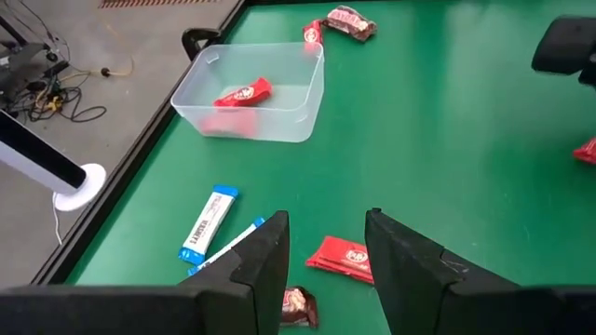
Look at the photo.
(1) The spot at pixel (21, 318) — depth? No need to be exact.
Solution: ~4 centimeters
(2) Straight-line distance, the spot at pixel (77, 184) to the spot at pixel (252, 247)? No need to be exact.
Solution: ~184 centimeters
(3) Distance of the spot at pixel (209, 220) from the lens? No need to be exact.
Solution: ~33 centimeters
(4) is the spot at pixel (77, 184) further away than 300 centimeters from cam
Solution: no
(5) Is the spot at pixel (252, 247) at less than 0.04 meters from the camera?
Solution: no
